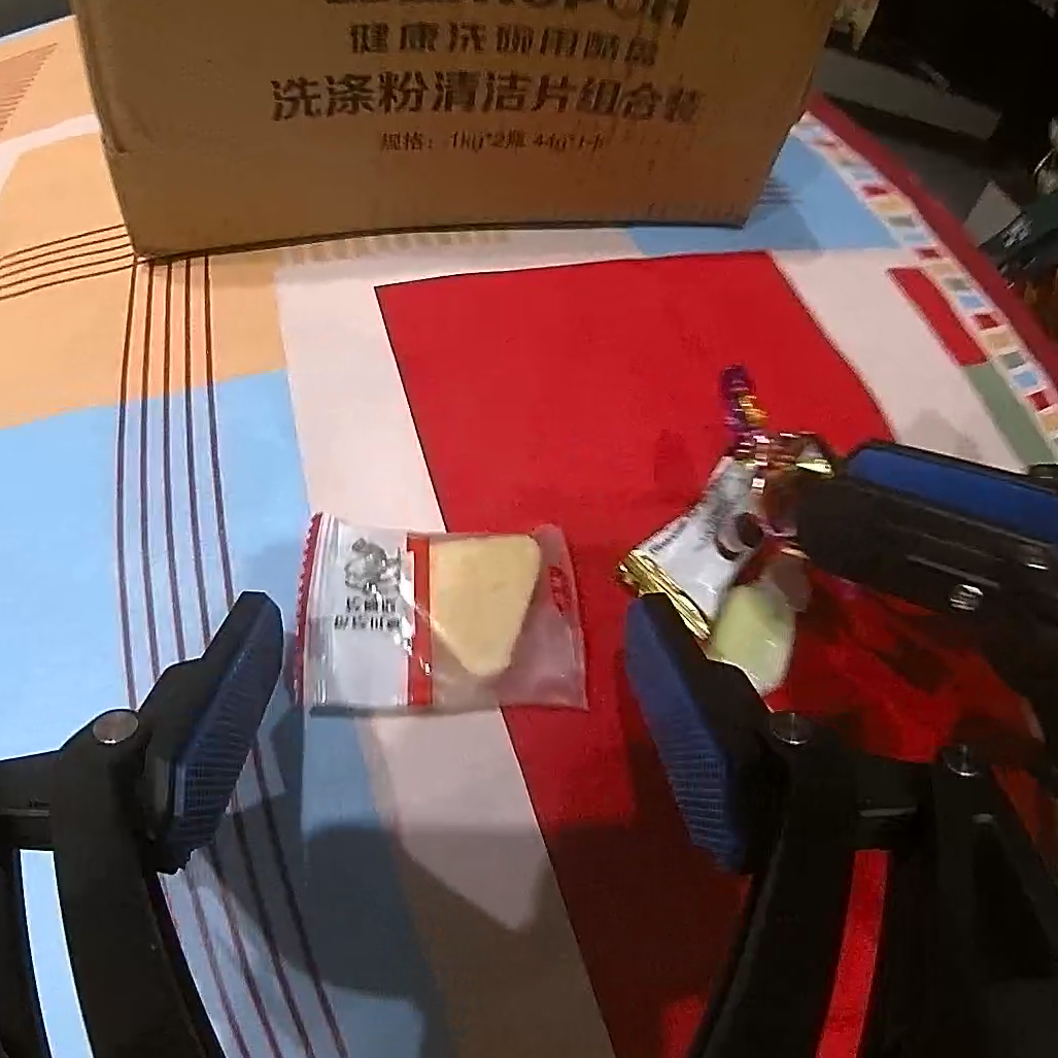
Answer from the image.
[request] Grasp planning: width of the pale yellow snack at x=480, y=579? Tell me briefly.
[reply] I'd put it at 2.1 centimeters.
